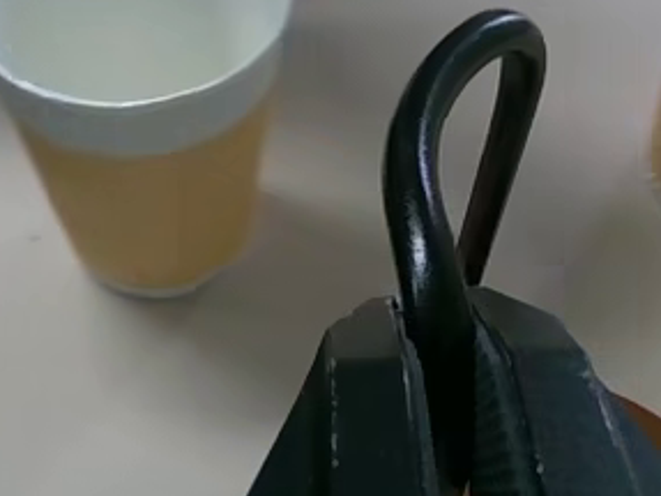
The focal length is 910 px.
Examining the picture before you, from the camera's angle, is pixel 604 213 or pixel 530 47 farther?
pixel 604 213

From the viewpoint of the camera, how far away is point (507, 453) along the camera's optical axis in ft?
0.229

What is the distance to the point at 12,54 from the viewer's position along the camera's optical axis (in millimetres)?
224

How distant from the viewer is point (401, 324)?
8.6 cm

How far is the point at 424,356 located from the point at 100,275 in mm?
192

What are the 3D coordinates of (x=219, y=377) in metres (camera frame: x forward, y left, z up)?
(0.251, 0.030, -0.035)

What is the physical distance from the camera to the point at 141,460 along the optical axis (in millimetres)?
236

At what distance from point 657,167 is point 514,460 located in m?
0.252

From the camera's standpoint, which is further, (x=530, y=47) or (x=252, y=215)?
(x=252, y=215)

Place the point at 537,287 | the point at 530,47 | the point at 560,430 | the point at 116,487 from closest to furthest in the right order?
the point at 560,430
the point at 530,47
the point at 116,487
the point at 537,287

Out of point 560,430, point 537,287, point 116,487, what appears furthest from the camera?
point 537,287

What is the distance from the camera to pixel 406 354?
0.079 meters

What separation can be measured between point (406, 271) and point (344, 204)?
20.1 cm

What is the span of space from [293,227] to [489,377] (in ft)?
0.681

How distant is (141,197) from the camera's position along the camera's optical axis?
0.727 ft

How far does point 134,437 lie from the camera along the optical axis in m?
0.239

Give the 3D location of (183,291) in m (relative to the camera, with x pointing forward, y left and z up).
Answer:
(0.265, 0.043, -0.013)

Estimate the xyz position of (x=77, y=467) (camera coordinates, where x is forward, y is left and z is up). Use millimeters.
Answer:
(233, 64, -56)

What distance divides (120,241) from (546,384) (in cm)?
18.0

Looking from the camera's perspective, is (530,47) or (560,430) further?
(530,47)

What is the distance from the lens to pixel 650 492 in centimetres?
6.6

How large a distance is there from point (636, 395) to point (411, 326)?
0.628 ft

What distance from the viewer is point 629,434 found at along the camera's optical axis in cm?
7.1
